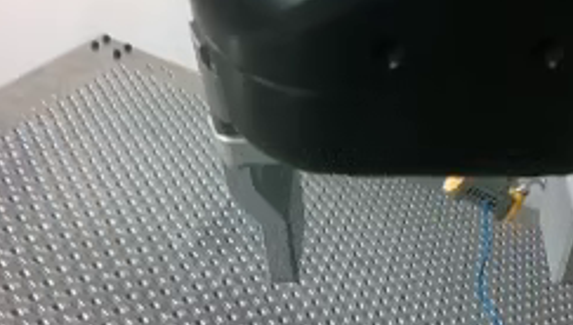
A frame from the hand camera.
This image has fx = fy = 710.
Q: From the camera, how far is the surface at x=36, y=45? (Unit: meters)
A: 1.707
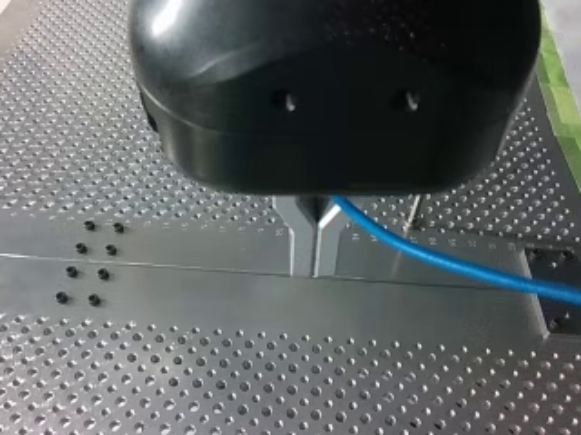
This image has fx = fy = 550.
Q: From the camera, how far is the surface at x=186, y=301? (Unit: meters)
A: 0.512
